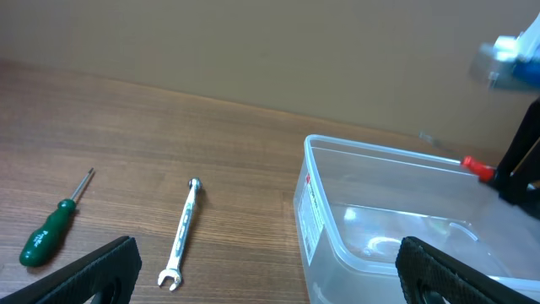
Query: To slide the container at (380, 194) away from the centre of the photo, which side of it should I push, right or left?
Result: left
Query: Nudging the container at (380, 194) so it sits further from the image's vertical centre line means moving it which way, right or left?
Result: right
